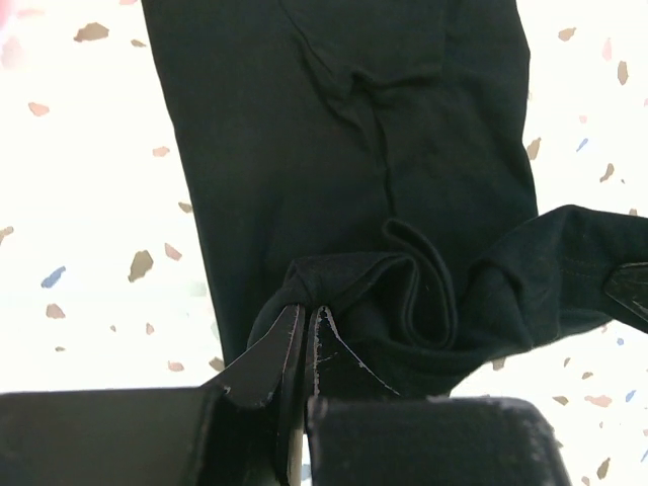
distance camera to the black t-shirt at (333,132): 24.7 cm
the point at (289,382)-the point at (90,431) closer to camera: the point at (90,431)
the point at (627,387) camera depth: 33.1 cm
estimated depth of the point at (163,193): 23.3 cm
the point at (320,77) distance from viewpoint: 24.3 cm
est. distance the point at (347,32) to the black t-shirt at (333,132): 6.3 cm
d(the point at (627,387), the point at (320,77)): 35.3 cm
